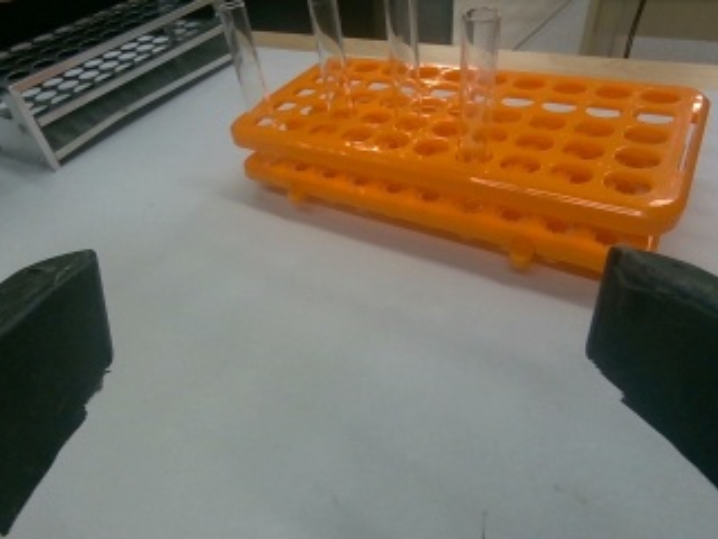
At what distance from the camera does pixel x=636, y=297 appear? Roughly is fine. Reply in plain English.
Along the camera's viewing axis, pixel x=636, y=297 is 8 cm out.

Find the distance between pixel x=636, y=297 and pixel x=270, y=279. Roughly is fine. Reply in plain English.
The straight-line distance between pixel x=636, y=297 and pixel x=270, y=279 is 21 cm.

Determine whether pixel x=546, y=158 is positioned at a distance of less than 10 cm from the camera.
No.

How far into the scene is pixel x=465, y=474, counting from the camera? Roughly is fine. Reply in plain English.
Pixel x=465, y=474 appears at a camera distance of 18 cm.

